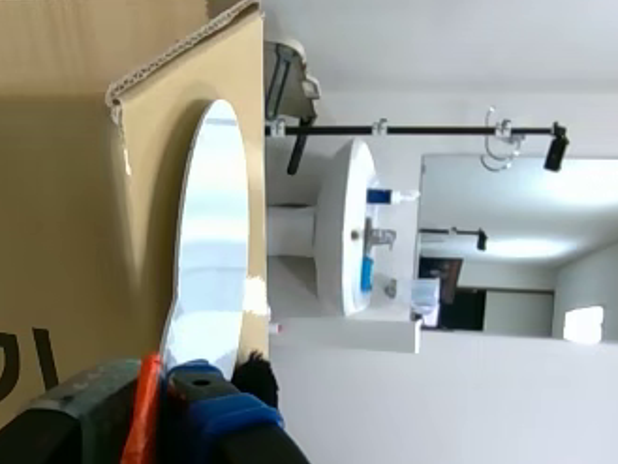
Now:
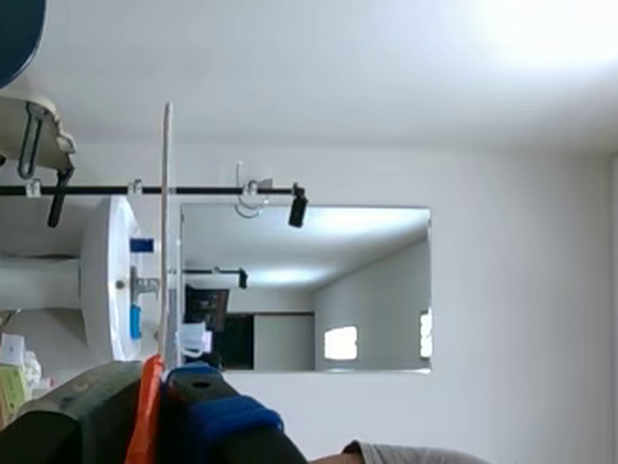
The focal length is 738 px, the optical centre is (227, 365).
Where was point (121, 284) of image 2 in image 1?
[355, 235]
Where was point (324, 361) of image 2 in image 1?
[566, 331]
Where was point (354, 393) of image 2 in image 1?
[599, 367]
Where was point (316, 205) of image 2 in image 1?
[576, 156]
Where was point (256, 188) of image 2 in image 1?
[510, 128]
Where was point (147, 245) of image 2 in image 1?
[384, 196]
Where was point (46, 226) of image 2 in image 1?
[285, 173]
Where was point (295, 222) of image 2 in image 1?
[552, 166]
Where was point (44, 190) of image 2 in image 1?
[288, 130]
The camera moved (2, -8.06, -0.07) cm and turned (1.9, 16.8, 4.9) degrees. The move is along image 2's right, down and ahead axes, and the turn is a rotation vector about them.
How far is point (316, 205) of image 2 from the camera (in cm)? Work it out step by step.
Same point in image 1: (576, 156)
Lens distortion: small
Without the rotation = (576, 156) rotated by (-1.9, -16.8, -4.9) degrees = (320, 181)
Shift in y = 181 - 205 = -24 px
Pixels from centre = 181 - 365 = -184 px
Depth = (focal length · move down - pixels from centre · move ahead) / shift = (738 · (-8.06) - (-184) · (-0.07)) / (-24) = (-5948.28 - 12.88) / (-24) = -5961.16 / (-24) = 248.4 cm
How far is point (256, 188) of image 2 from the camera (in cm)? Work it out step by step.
Same point in image 1: (510, 128)
Lens distortion: small
Without the rotation = (510, 128) rotated by (-1.9, -16.8, -4.9) degrees = (261, 155)
Shift in y = 155 - 188 = -33 px
Pixels from centre = 155 - 365 = -210 px
Depth = (focal length · move down - pixels from centre · move ahead) / shift = (738 · (-8.06) - (-210) · (-0.07)) / (-33) = (-5948.28 - 14.7) / (-33) = -5962.98 / (-33) = 180.7 cm
